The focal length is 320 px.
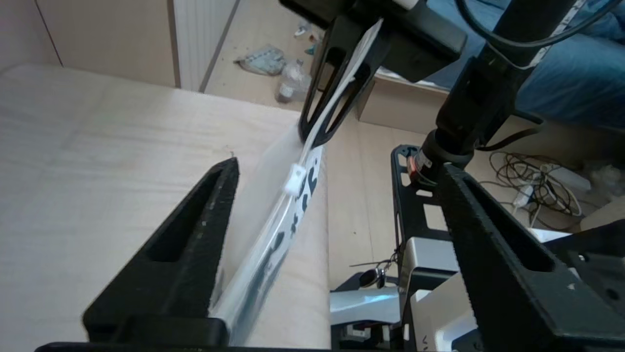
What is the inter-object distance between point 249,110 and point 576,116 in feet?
5.577

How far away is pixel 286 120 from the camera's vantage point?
387 millimetres

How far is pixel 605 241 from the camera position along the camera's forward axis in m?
0.225

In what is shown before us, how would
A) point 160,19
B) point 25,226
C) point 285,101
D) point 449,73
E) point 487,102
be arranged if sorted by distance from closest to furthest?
point 25,226
point 160,19
point 487,102
point 449,73
point 285,101

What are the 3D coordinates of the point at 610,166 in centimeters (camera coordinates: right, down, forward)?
(158.6, -7.7, 168.7)

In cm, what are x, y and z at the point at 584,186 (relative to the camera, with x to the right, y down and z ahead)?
(143.7, 2.5, 167.0)

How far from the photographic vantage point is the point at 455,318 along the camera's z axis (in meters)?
0.340

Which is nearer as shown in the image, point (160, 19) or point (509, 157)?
point (160, 19)

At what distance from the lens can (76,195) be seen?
26.5 centimetres

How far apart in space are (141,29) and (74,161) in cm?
14.9

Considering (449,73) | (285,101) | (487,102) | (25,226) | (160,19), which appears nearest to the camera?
(25,226)

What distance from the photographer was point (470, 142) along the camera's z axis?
513mm

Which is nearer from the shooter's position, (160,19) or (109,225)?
(109,225)

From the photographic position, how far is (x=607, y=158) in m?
1.755

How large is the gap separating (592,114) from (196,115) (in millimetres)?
1805

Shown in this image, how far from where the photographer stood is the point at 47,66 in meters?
0.344

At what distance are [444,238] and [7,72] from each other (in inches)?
23.57

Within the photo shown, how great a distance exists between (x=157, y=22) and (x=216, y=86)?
1314 millimetres

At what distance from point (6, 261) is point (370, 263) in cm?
104.7

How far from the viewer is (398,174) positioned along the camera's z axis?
1.946 ft

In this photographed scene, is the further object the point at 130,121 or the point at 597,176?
the point at 597,176

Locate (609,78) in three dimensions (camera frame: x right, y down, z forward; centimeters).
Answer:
(125.4, -43.5, 133.7)

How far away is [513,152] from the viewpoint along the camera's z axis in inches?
69.13
